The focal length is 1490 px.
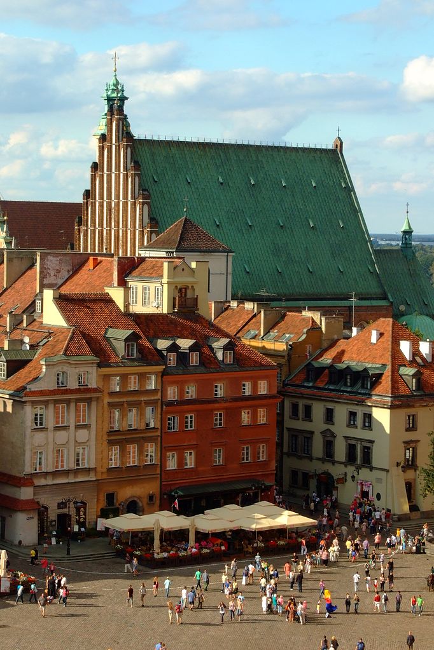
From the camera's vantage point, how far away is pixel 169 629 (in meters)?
77.5

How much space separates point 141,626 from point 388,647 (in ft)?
42.3

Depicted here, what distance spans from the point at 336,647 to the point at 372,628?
757 centimetres

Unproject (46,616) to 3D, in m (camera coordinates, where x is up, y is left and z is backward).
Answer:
(-15.51, 9.07, -78.94)

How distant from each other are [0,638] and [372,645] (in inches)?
740

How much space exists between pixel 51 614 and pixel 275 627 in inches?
472

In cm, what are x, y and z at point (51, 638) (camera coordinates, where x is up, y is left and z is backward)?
(-1583, 833, -7500)

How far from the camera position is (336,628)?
79.0 meters

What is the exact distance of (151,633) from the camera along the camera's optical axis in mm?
76688

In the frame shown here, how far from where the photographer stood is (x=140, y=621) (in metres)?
78.8

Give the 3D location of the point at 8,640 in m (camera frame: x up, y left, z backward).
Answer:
(-15.75, 10.38, -74.06)

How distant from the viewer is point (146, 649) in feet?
242

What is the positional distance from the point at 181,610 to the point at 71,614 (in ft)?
19.4

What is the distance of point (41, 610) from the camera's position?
260 feet

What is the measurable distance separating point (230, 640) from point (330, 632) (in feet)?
18.7

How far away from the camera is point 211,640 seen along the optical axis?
7612 cm

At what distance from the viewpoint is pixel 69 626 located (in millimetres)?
77188

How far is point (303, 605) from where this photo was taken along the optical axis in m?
79.7
